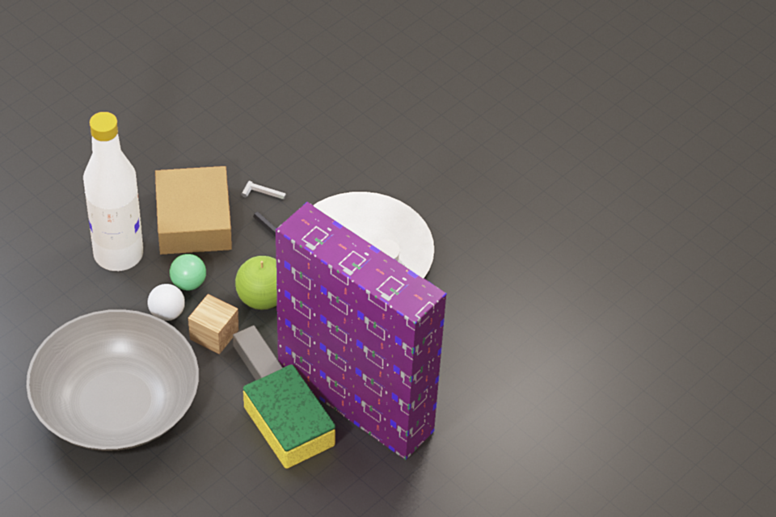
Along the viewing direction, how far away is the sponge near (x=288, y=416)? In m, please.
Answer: 2.23 m.
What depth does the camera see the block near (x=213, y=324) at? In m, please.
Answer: 2.30 m.
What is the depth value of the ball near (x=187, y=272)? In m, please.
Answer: 2.35 m.
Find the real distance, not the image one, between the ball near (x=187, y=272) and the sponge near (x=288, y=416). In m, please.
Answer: 0.24 m.
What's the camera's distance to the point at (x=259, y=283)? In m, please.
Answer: 2.33 m.
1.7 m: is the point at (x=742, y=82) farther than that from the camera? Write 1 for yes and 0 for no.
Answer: 1
